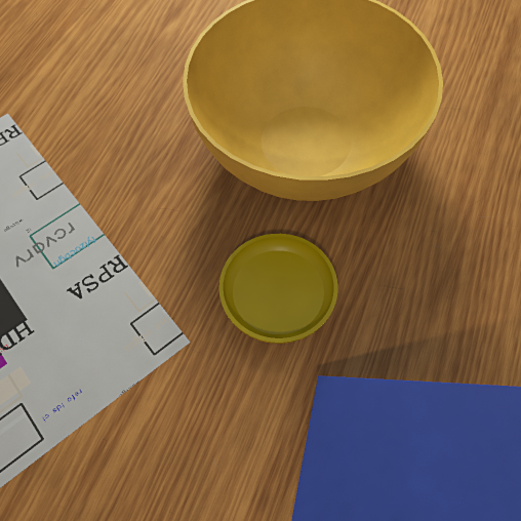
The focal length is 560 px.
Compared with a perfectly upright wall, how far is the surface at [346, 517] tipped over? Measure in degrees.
58 deg
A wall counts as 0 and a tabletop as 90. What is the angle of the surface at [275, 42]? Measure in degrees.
28 deg
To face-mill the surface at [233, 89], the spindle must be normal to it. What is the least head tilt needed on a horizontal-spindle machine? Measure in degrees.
39 deg
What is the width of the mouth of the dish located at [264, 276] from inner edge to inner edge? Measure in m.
0.084m
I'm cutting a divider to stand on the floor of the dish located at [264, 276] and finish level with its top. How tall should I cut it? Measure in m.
0.011m
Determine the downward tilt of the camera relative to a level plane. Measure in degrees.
63 deg
